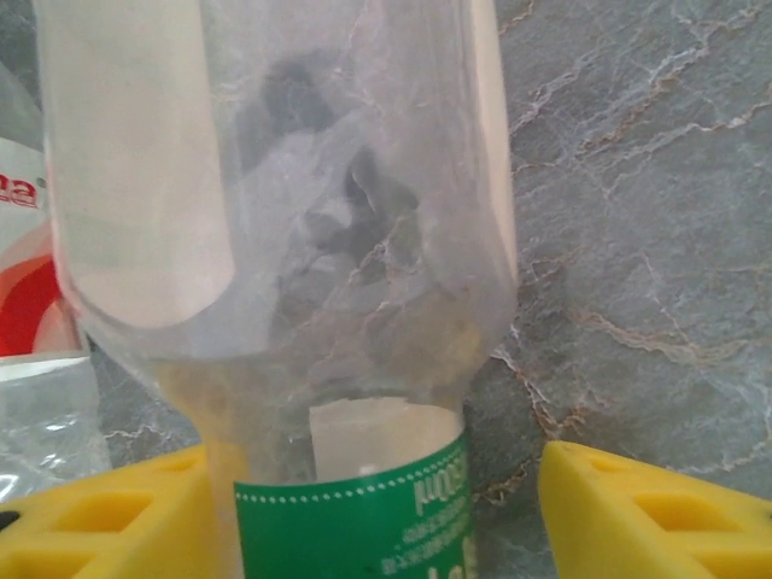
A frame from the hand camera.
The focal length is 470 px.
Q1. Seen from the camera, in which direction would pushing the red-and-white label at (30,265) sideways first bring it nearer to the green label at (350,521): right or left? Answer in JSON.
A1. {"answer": "right"}

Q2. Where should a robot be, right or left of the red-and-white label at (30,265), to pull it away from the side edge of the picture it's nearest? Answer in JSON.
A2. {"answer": "right"}

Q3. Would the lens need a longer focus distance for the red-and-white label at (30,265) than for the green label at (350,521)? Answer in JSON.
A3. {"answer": "yes"}

